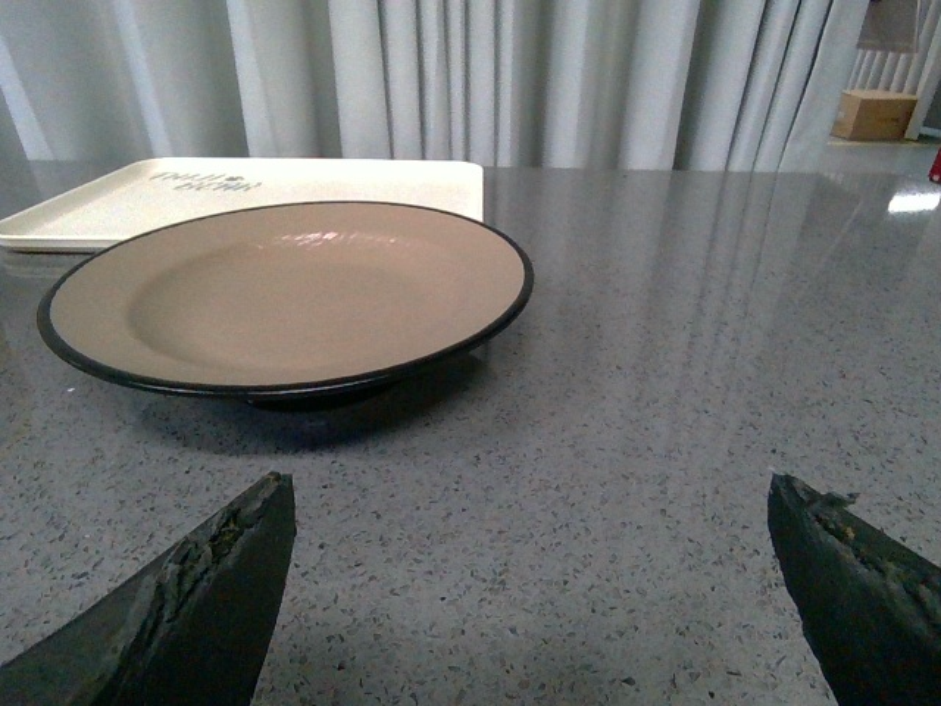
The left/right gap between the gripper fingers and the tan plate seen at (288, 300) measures 11 cm left.
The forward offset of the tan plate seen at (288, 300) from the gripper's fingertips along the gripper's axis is 22 cm.
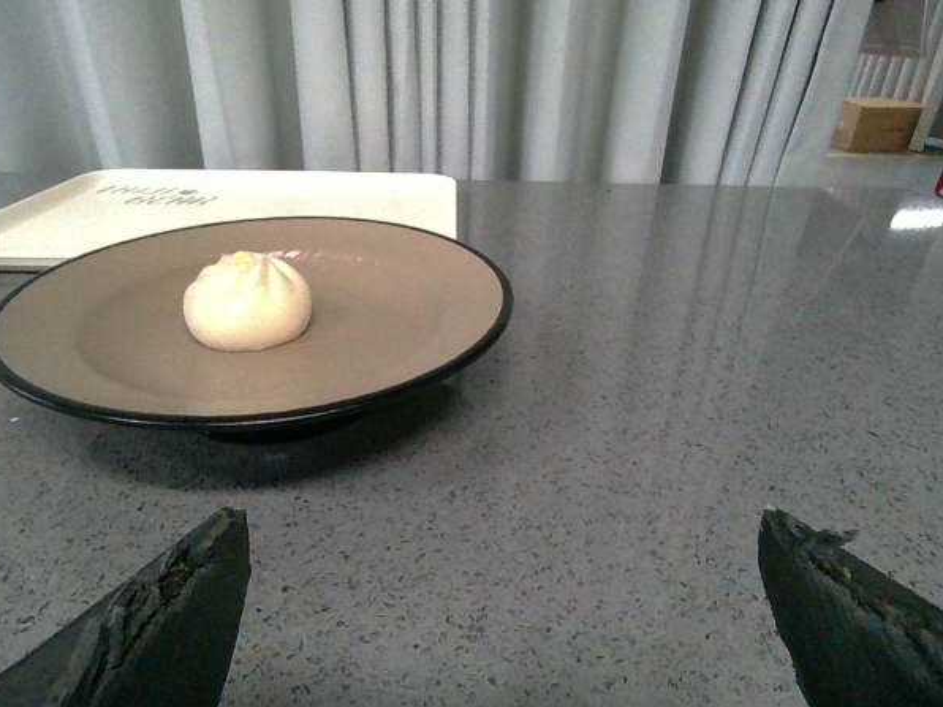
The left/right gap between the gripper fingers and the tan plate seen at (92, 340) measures 16 cm left.
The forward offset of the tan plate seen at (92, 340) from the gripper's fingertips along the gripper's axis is 17 cm.
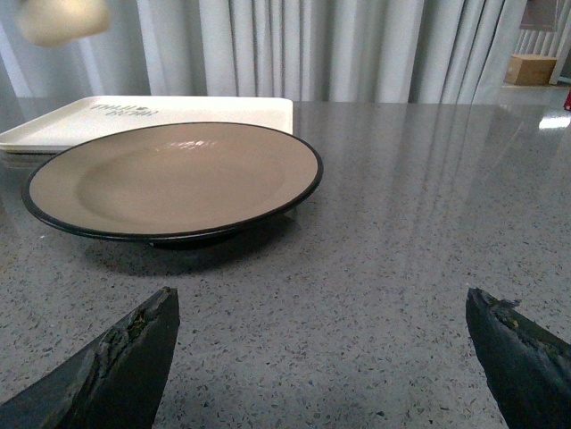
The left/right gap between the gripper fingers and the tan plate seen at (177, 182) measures 11 cm left.
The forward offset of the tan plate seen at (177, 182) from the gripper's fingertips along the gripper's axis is 22 cm.
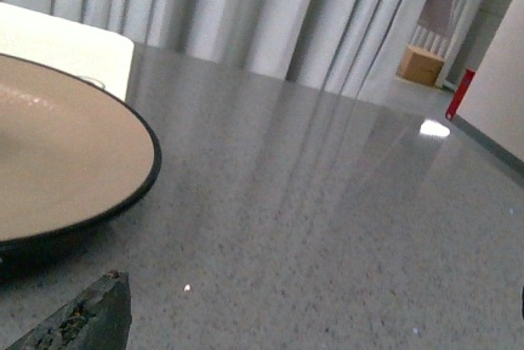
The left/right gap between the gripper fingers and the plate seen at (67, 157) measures 13 cm left.
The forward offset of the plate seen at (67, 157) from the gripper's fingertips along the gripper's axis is 18 cm.
